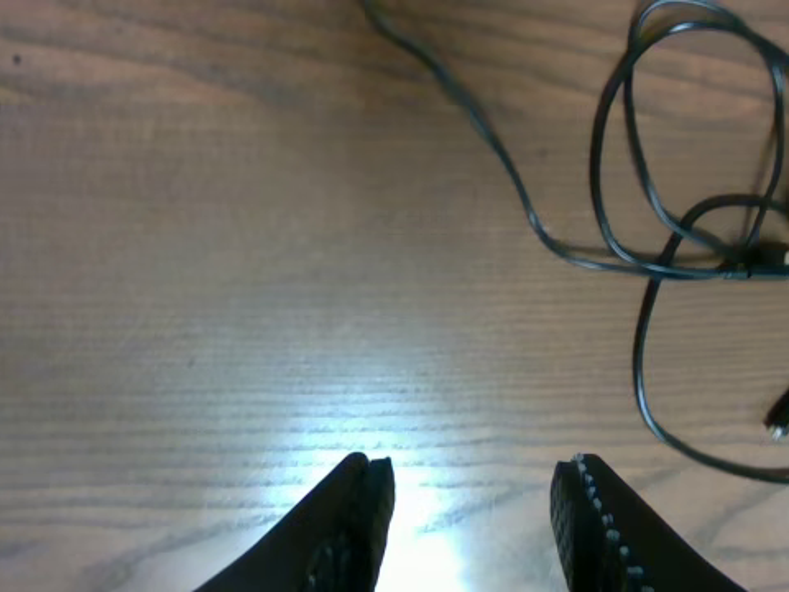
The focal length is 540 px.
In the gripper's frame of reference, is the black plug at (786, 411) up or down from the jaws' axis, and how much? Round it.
5 inches down.
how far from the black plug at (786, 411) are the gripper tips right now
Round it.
Approximately 10 inches.
